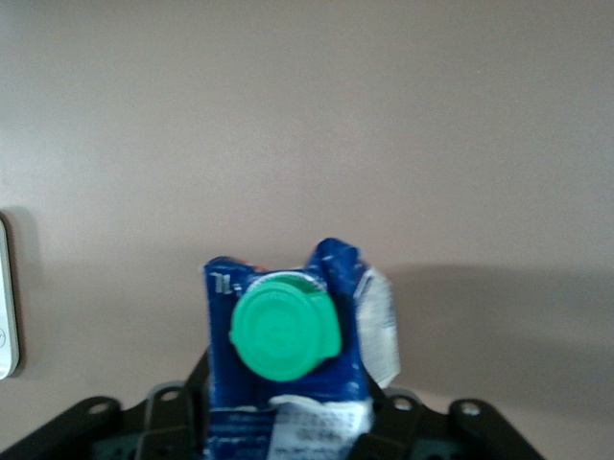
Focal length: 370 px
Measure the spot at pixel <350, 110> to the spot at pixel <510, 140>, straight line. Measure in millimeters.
120

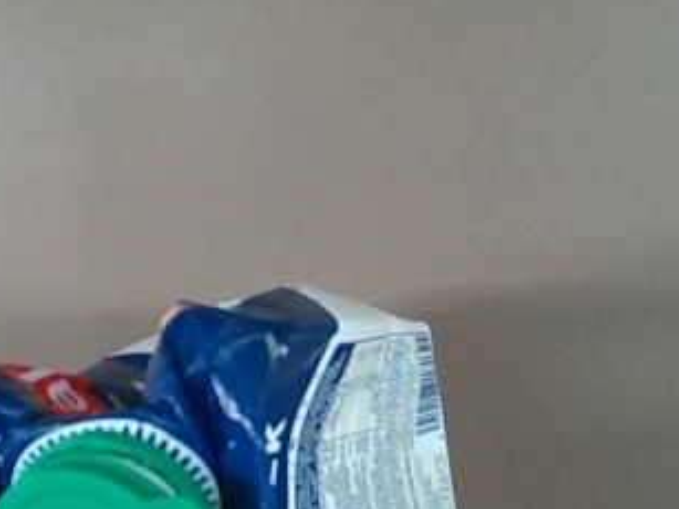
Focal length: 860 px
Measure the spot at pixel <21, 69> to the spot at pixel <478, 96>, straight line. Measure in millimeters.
178

